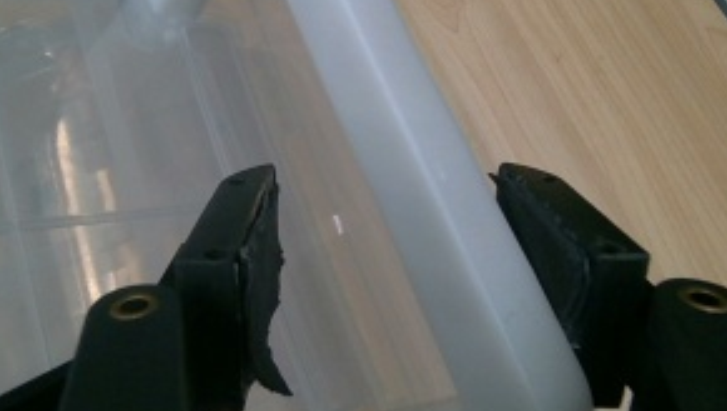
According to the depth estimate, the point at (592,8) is 38.5 cm from the camera.
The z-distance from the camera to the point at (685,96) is 37.0 cm.
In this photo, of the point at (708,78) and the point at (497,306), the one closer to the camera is the point at (497,306).
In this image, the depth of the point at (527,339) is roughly 7.8 cm.
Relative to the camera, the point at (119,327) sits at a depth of 6.4 cm.
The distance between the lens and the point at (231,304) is 7.3 cm.
